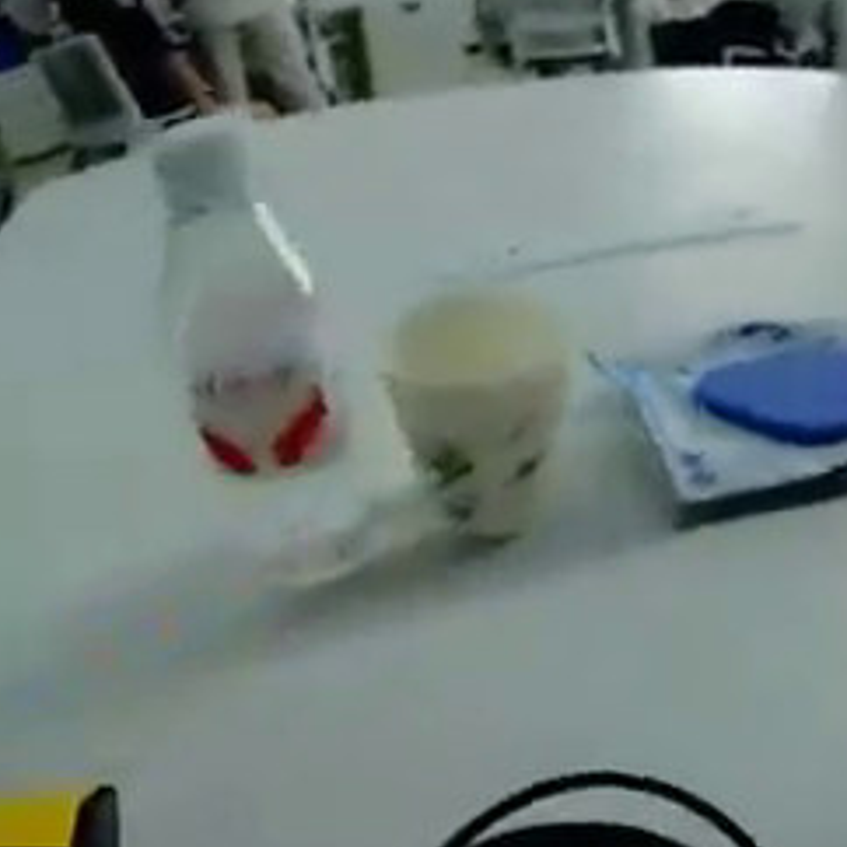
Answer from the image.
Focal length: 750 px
* **width of the paper cup:** 6 centimeters
* **length of the paper cup:** 10 centimeters
